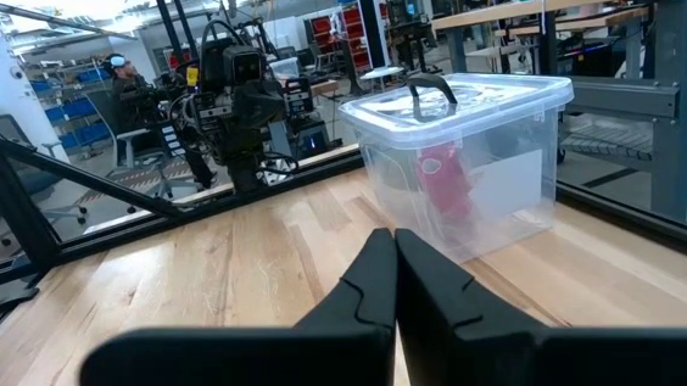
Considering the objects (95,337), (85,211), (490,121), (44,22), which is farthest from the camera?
(44,22)

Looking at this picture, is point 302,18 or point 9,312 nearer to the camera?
point 9,312

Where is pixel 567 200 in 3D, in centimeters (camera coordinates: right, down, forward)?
(26.7, 0.9, 46.0)

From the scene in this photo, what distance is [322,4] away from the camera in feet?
14.021

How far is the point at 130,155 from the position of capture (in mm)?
3007

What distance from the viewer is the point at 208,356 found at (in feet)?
0.114

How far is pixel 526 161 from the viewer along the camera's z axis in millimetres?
399

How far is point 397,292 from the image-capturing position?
0.075 metres

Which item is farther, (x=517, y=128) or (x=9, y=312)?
(x=9, y=312)

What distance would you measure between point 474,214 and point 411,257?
1.120ft

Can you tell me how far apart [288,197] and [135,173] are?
292.7cm

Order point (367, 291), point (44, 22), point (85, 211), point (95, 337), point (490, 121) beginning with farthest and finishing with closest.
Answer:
point (44, 22), point (85, 211), point (95, 337), point (490, 121), point (367, 291)

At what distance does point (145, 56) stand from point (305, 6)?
72.23 inches

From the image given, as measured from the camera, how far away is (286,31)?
427.1 centimetres

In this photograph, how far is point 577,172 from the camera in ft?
6.183

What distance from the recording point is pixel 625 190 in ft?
5.361

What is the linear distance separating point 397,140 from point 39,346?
1.514ft

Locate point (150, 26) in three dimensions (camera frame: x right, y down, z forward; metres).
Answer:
(-2.060, -1.786, 4.209)

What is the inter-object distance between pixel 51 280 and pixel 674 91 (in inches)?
56.19

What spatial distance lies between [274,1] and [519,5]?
3523mm

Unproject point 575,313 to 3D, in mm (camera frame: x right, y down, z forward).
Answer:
(181, 94, 301)

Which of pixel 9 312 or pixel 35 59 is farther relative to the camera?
pixel 35 59

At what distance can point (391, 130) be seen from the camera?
0.361 metres
